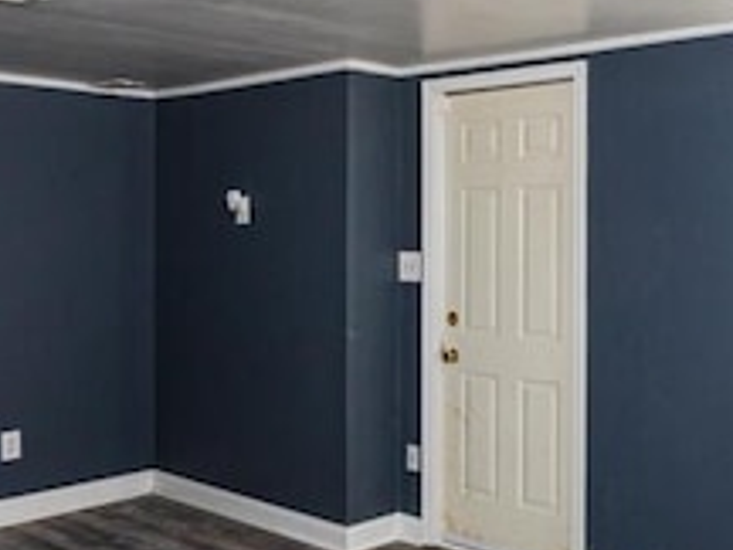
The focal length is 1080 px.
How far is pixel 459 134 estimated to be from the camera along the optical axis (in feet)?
16.1

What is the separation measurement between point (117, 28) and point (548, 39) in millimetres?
1610

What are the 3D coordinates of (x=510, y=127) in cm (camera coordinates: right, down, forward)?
(64, -63, 468)

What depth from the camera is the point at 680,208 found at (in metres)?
3.93

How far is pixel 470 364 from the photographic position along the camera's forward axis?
4881 millimetres

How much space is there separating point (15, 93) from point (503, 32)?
2.69 meters

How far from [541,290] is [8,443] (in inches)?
111

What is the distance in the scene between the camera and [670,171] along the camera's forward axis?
13.0 ft

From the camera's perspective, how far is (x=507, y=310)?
4.71 meters

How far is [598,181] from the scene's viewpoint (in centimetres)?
422

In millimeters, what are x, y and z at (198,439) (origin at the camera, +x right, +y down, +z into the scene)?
(-863, 877, 5771)

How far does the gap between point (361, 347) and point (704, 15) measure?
2.14 metres

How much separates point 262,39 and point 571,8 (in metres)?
1.31

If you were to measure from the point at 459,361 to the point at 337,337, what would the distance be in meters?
0.57

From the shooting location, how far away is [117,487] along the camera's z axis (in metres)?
5.94

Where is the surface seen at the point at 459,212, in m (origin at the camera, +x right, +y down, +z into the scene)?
(0.44, -0.28, 4.93)

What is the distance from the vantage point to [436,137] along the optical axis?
4.96 m

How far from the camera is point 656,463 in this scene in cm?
401
